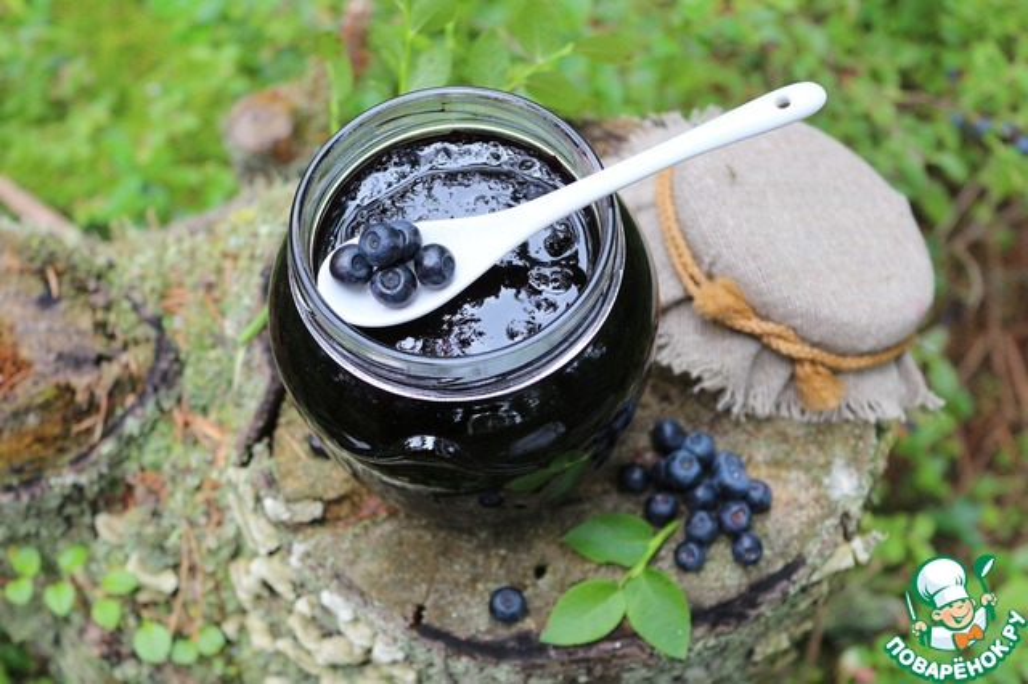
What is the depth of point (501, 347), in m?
0.372
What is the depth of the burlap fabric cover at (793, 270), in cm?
46.7
